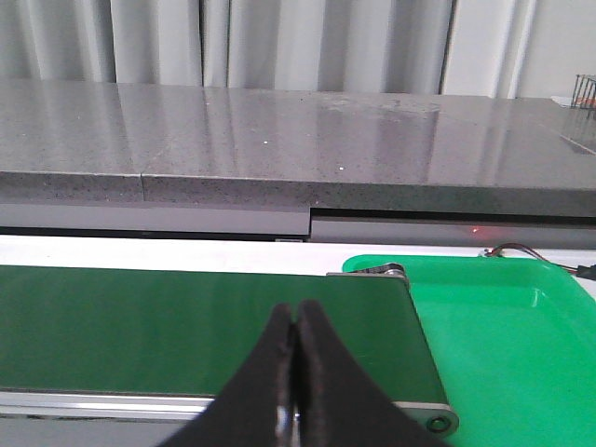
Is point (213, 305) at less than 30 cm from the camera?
No.

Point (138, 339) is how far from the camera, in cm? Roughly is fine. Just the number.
35

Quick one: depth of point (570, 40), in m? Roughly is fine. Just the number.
1.11

